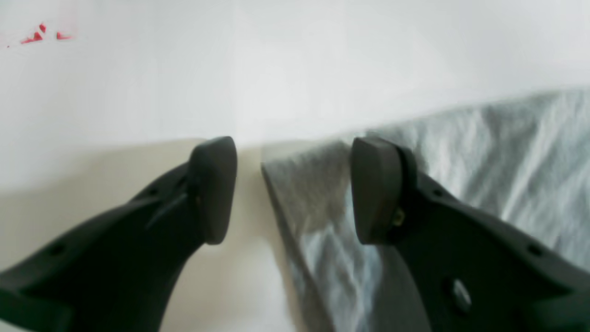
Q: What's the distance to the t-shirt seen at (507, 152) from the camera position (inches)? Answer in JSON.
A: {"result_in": 5.0}
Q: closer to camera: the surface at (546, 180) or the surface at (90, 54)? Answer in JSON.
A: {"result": "surface at (90, 54)"}
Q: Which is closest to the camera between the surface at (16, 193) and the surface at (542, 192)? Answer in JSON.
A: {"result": "surface at (16, 193)"}
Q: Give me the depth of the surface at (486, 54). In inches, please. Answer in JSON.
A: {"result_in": 5.0}
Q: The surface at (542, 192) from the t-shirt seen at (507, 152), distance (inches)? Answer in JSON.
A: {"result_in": 1.1}
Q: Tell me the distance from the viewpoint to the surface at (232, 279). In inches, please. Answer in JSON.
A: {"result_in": 4.4}
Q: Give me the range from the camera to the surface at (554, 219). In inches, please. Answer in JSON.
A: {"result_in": 5.0}
